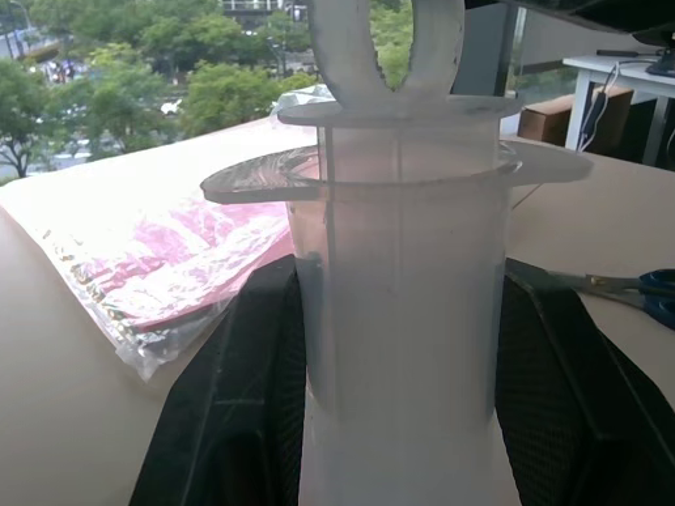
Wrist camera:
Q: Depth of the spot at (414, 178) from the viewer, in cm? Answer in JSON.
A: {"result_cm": 7.6}
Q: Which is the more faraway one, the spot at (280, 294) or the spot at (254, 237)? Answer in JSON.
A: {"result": "spot at (254, 237)"}
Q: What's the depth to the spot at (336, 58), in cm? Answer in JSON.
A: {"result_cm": 7.5}
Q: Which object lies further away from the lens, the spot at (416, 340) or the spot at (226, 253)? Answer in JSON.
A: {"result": "spot at (226, 253)"}
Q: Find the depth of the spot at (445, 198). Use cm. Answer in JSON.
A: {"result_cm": 7.6}
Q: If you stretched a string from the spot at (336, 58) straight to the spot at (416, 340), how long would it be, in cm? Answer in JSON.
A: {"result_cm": 4.5}
